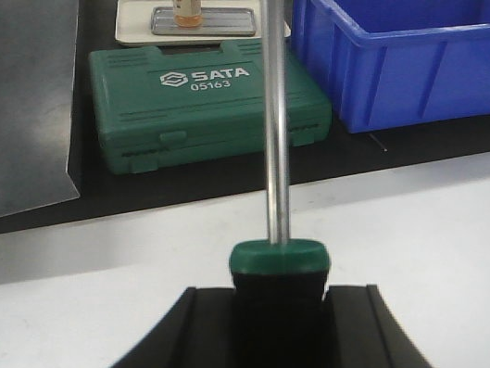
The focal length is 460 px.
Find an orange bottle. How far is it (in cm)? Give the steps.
Position in the image: (183, 16)
Endpoints: (174, 13), (200, 13)
Apparent span = 200 − 174 = 26 px
Real span ≈ 5.7 cm
Distance = focal length × real span ÷ apparent span = 460 × 5.7 ÷ 26 = 100.8 cm
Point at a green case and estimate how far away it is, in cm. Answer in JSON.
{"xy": [175, 108], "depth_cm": 65.4}
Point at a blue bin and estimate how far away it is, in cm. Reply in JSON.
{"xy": [395, 62], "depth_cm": 68.2}
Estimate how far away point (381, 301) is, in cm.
11.1
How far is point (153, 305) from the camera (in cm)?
54.1
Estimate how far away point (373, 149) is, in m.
0.753
